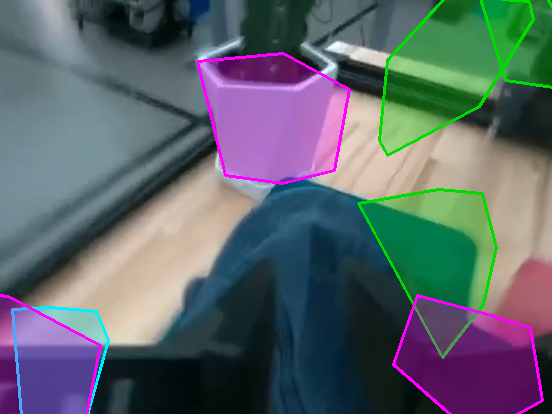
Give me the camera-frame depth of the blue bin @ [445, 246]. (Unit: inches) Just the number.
12.7
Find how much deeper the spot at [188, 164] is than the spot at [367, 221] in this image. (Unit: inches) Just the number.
5.2
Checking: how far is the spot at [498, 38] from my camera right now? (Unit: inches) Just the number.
102.6
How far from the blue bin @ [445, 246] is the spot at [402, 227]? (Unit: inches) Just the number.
1.5
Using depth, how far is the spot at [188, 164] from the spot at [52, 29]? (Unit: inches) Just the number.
139.6
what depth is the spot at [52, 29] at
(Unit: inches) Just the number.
124.4
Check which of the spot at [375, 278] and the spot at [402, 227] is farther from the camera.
spot at [402, 227]
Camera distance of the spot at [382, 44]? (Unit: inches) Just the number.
84.3
